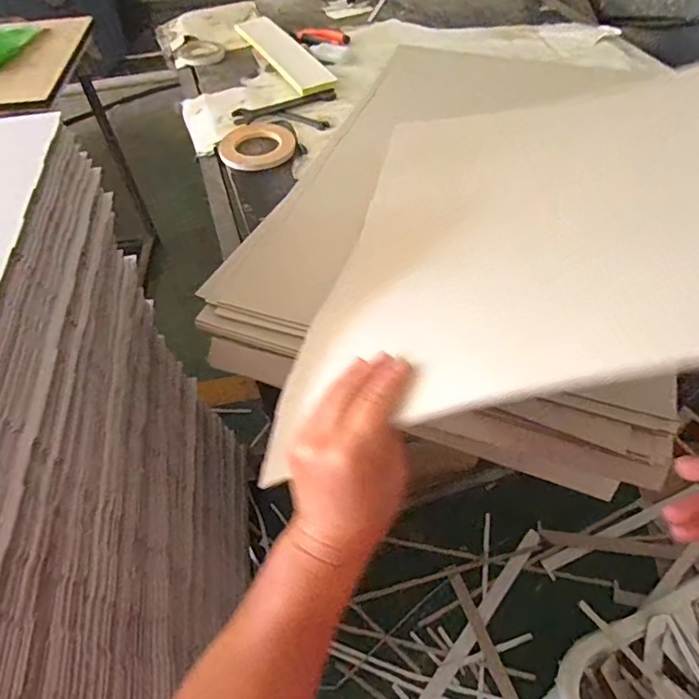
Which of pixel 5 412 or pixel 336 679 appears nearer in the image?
pixel 5 412

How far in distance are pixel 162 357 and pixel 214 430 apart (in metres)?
0.305

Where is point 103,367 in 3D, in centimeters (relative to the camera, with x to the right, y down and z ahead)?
(-30.7, 2.2, 64.3)

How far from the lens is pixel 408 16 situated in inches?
47.85

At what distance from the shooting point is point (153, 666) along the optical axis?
65.5 centimetres

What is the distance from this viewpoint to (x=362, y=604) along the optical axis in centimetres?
131.0

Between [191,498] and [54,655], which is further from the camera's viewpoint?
[191,498]

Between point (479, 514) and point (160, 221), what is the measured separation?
164.9 centimetres

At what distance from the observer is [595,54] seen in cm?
102.5

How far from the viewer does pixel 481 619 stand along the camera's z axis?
4.164 ft

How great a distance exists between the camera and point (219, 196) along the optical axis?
31.99 inches

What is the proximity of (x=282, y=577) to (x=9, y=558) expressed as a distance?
24.2cm

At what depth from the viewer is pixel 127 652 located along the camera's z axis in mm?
586

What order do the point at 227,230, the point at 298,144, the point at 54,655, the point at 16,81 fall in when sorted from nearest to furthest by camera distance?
the point at 54,655, the point at 227,230, the point at 298,144, the point at 16,81

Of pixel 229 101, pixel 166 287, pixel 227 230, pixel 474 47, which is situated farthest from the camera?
pixel 166 287

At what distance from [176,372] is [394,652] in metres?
0.853

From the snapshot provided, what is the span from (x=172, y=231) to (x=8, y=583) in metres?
1.939

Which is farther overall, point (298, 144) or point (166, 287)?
point (166, 287)

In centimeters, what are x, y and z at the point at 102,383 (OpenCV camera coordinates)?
(-30.1, 4.1, 63.0)

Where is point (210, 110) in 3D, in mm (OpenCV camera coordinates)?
(-253, -437, 941)

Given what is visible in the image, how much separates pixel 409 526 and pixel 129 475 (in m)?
0.904

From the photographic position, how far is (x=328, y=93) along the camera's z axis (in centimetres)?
96.4

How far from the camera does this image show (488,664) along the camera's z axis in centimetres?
120.3
